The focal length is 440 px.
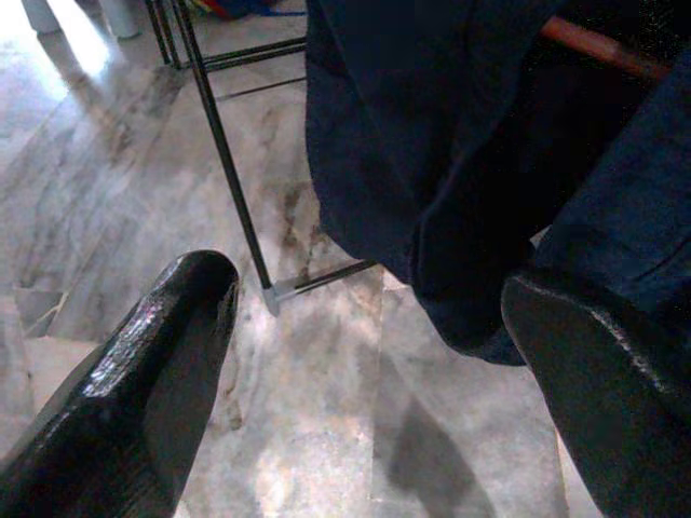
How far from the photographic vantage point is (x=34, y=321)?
31.23 inches

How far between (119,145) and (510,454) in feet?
3.458

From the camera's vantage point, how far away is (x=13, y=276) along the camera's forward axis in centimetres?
84.1

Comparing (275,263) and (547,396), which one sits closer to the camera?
(547,396)

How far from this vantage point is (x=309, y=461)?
676 mm

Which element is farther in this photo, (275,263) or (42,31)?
(42,31)

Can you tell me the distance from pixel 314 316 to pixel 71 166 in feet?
2.240

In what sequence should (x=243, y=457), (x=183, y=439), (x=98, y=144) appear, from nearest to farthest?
(x=183, y=439) → (x=243, y=457) → (x=98, y=144)

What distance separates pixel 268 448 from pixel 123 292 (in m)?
0.406

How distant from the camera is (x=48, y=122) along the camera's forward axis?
42.65 inches

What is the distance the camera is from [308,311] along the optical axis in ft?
2.690

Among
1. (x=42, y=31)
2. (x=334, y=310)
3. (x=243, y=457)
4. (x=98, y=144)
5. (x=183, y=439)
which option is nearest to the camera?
(x=183, y=439)

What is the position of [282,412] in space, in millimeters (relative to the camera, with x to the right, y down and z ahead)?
(-113, 248, 716)

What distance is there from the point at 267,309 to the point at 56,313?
385 millimetres

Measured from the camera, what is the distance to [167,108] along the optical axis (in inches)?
44.29

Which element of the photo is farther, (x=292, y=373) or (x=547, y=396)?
(x=292, y=373)

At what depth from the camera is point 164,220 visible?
0.926 metres

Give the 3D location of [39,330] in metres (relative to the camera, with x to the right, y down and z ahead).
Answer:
(-0.559, 0.126, 0.783)

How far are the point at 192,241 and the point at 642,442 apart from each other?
2.999 feet

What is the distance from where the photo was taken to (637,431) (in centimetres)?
6.3

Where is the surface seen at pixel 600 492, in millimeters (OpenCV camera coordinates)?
(41, 38, 72)

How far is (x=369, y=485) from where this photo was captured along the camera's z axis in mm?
661

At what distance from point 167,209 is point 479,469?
2.552 ft
